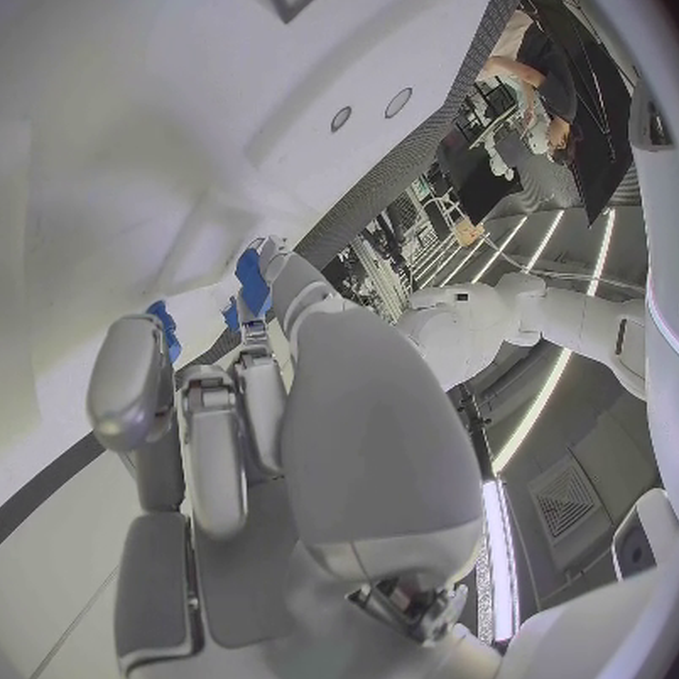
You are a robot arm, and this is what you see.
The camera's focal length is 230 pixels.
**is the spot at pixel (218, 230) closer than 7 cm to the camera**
No.

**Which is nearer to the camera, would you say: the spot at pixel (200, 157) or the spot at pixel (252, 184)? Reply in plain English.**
Going with the spot at pixel (200, 157).

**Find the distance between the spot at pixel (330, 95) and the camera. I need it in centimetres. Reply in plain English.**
It's roughly 7.7 cm from the lens.

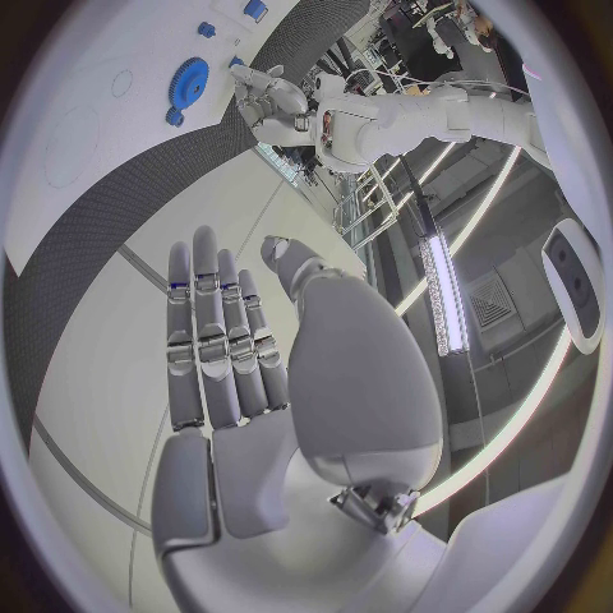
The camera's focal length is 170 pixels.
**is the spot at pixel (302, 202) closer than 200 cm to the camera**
Yes.

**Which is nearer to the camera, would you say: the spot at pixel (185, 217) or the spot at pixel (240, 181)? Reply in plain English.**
Going with the spot at pixel (185, 217).

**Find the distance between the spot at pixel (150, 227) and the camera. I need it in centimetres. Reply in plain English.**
It's roughly 75.2 cm from the lens.

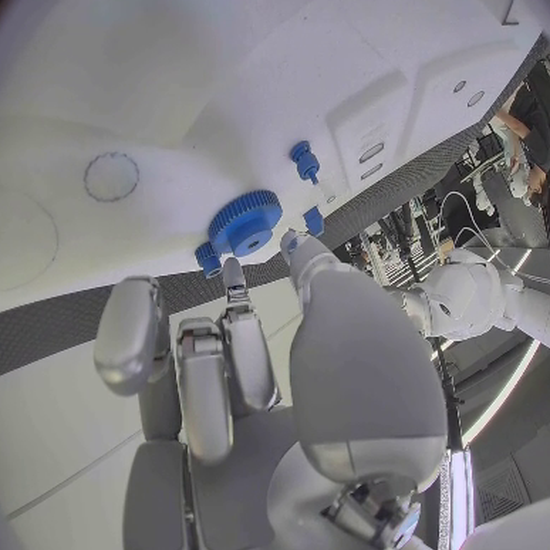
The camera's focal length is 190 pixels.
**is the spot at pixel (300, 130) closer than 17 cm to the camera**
Yes.

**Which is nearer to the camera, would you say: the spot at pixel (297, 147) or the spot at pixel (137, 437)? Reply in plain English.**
Going with the spot at pixel (297, 147).

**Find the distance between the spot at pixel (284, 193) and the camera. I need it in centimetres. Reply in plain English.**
It's roughly 15.4 cm from the lens.

